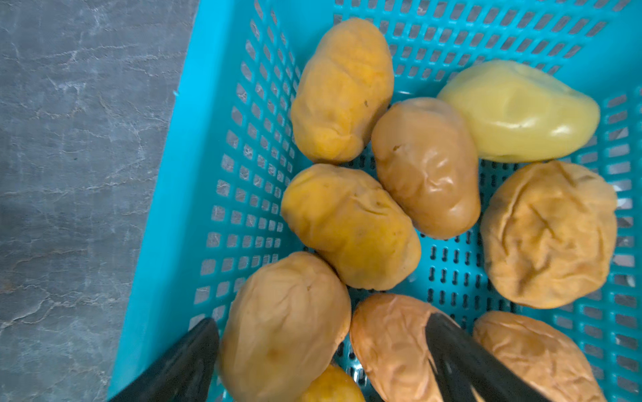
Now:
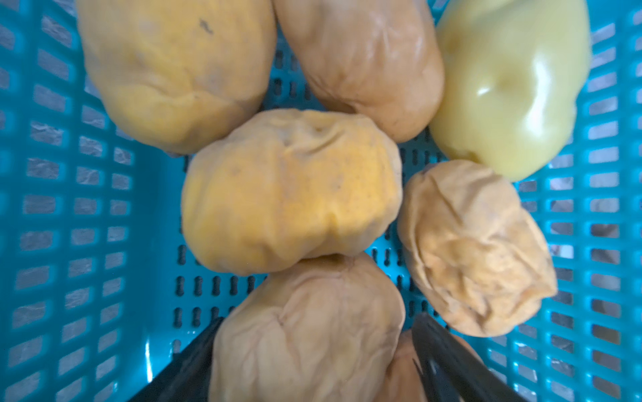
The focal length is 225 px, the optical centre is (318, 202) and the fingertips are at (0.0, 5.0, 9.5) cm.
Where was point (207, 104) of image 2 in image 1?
[353, 141]
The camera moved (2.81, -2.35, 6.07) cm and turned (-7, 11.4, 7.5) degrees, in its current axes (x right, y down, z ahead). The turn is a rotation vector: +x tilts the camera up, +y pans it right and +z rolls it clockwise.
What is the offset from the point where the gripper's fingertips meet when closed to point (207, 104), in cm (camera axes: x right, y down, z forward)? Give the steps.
In image 1: (353, 141)
Lens distortion: small
Without the rotation = (353, 141) rotated by (7, -11.4, -7.5) degrees = (298, 110)
Disparity in x = 298 - 207 = 91 px
Pixels from centre = 298 - 318 = -20 px
Depth = (focal length * move right - pixels from centre * move ahead) / disparity = (225 * 2.81 - (-20) * 6.07) / 91 = (632.25 - (-121.4)) / 91 = 753.65 / 91 = 8.3 cm
Right of the camera: about -4.1 cm
Down from the camera: about -3.4 cm
Offset = (right, down, depth) - fingertips = (-4.1, -3.4, 8.3) - (0.0, 5.0, 9.5) = (-4.1, -8.4, -1.2) cm
Between the fingers? no
